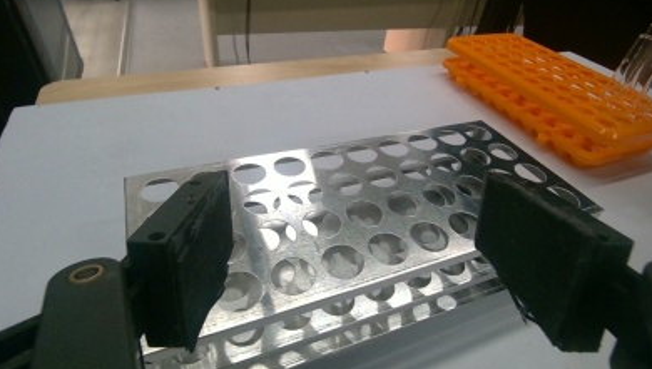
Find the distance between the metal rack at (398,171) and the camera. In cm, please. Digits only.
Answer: 21.3
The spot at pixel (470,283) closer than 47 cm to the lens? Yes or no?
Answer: Yes
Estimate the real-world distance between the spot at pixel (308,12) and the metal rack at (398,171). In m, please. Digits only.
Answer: 1.457
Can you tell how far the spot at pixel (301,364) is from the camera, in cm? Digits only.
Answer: 18.2
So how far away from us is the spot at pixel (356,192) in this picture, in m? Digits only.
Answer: 0.195
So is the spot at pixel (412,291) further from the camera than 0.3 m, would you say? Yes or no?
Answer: No
